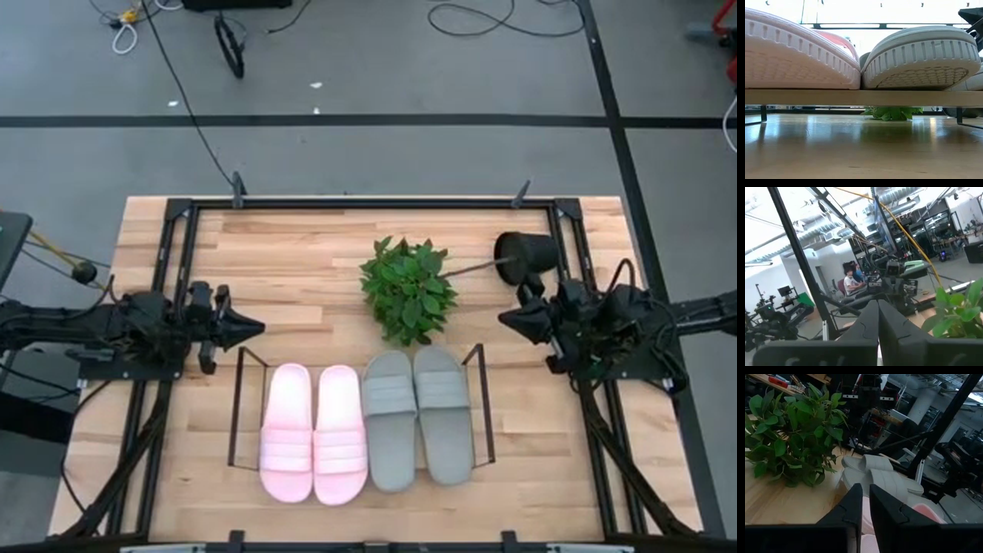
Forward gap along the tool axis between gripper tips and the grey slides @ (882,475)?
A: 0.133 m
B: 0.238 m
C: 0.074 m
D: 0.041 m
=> B: 0.238 m
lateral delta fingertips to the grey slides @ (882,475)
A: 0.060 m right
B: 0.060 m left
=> A: 0.060 m right
